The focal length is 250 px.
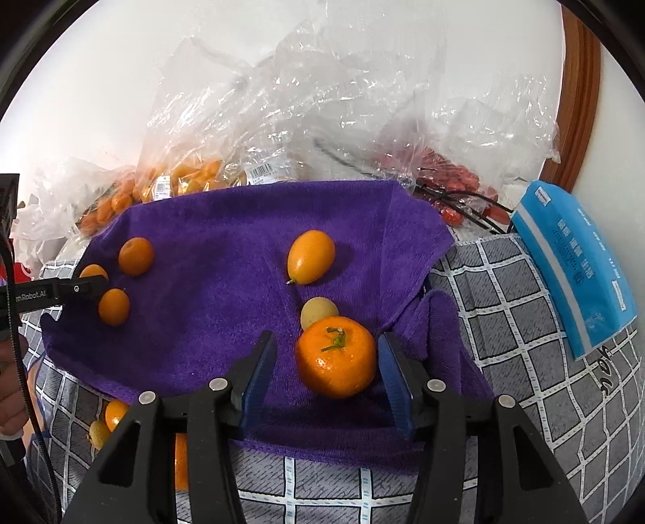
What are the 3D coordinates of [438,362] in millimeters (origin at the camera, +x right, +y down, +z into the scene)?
(58, 46, 115)

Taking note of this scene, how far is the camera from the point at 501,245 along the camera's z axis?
0.610 ft

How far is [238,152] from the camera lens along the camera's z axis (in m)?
0.24

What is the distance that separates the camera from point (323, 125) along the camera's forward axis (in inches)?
7.74

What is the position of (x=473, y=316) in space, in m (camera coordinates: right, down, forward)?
(0.109, 0.031, 0.160)

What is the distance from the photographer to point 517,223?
191 mm

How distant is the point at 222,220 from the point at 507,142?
14.07 inches

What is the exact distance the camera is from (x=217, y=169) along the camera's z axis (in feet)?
0.91

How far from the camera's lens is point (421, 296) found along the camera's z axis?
0.482 ft

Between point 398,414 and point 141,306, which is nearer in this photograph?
point 398,414

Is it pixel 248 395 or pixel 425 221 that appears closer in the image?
pixel 248 395

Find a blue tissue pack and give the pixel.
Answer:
[572,266]

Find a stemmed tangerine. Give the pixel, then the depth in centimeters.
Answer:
(336, 357), 10.6 centimeters

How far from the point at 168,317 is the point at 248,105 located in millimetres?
242

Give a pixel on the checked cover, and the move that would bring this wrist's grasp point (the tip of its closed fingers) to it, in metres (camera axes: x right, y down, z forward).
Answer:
[504,302], offset (0.139, -0.014, 0.030)

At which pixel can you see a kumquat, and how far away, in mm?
(310, 256), 171 mm

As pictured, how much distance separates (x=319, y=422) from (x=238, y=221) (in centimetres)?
19.5

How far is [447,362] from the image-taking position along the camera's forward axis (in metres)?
0.11

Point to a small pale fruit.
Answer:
(318,312)

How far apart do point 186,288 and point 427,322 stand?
18.7 cm

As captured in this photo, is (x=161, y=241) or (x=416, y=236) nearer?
(x=416, y=236)

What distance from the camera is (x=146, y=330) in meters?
0.16
